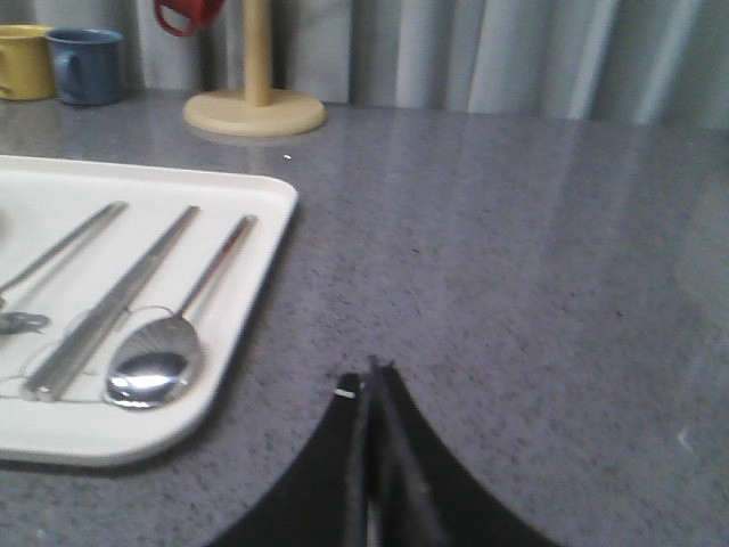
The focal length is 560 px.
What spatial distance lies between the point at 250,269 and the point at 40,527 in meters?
0.17

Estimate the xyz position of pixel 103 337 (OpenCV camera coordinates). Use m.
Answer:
(-0.125, 0.037, 0.273)

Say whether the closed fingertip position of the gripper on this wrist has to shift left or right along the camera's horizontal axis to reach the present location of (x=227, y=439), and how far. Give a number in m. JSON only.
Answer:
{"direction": "left", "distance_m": 0.056}

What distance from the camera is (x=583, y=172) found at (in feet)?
1.67

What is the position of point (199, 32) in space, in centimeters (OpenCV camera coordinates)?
(-19.3, -27.2, 67.6)

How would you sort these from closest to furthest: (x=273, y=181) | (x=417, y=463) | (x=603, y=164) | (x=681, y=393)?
(x=417, y=463) → (x=681, y=393) → (x=273, y=181) → (x=603, y=164)

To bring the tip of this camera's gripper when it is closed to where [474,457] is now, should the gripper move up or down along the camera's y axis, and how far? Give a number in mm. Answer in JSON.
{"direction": "down", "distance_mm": 46}

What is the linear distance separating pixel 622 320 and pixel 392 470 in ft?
0.89

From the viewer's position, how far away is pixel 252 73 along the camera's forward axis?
1.928ft

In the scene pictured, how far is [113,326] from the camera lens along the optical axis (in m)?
0.28

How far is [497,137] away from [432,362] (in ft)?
1.26

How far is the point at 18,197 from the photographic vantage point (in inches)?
15.63

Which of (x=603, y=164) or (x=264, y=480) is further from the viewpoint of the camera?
(x=603, y=164)

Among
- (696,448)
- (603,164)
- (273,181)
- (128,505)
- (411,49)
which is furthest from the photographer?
(411,49)

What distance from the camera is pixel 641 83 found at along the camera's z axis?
658 mm

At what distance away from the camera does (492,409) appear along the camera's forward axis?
0.25 metres

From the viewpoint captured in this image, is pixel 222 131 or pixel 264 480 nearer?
pixel 264 480

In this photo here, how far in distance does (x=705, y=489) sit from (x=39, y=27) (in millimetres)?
733

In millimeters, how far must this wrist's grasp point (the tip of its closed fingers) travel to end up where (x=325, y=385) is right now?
140

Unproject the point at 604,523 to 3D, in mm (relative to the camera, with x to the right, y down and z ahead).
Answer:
(87, 94, 202)

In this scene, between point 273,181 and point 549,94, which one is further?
point 549,94

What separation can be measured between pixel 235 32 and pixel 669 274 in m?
0.53

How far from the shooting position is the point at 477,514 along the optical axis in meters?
0.07

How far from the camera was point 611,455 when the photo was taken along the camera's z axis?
0.23 m

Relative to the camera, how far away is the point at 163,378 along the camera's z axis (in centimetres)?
24.4

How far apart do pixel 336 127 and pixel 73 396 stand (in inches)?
16.39

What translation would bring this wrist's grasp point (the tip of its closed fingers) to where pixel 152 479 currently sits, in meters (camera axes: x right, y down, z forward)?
(-0.079, 0.048, 0.091)
